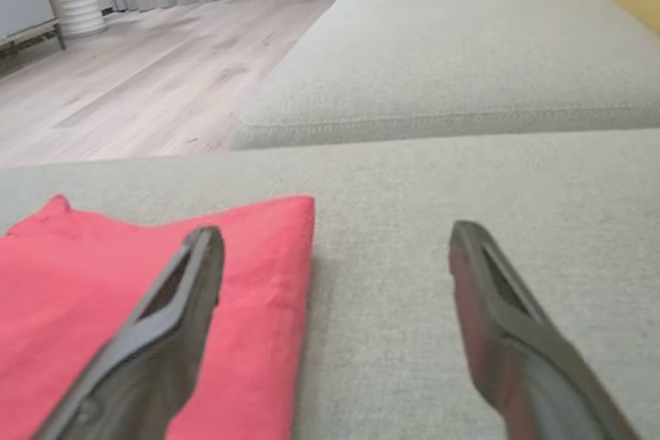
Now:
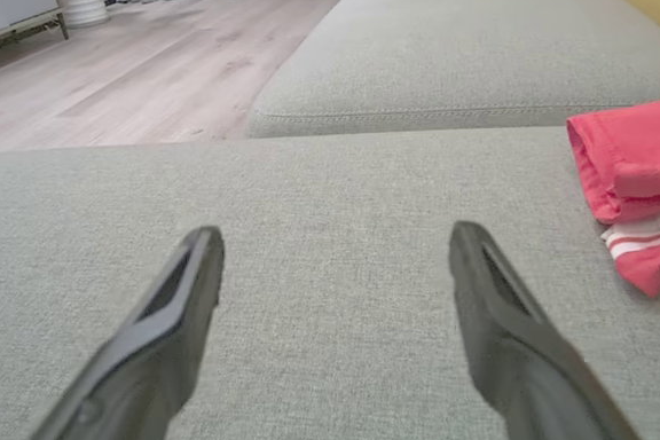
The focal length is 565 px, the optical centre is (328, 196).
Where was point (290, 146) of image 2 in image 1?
[266, 158]
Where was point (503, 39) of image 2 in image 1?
[487, 44]
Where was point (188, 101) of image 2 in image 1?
[183, 109]
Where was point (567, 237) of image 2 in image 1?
[532, 251]
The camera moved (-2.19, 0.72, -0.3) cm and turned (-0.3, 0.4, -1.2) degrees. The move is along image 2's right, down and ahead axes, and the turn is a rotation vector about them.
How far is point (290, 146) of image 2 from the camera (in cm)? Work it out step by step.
Match in image 1: (266, 158)
Lens distortion: small
Corrected for the turn = (266, 158) rotated by (0.3, -0.4, 1.2) degrees = (263, 154)
Parallax in x = 263 - 290 = -27 px
Pixels from centre = 263 - 328 = -65 px
Depth = (focal length × move right - pixels from centre × move ahead) / parallax = (565 × (-2.19) - (-65) × (-0.3)) / (-27) = (-1237.35 - 19.5) / (-27) = -1256.85 / (-27) = 46.5 cm
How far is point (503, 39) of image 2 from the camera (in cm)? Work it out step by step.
Match in image 1: (487, 44)
Lens distortion: small
Corrected for the turn = (487, 44) rotated by (0.3, -0.4, 1.2) degrees = (486, 44)
Parallax in x = 486 - 503 = -17 px
Pixels from centre = 486 - 328 = 158 px
Depth = (focal length × move right - pixels from centre × move ahead) / parallax = (565 × (-2.19) - 158 × (-0.3)) / (-17) = (-1237.35 - (-47.4)) / (-17) = -1189.95 / (-17) = 70.0 cm
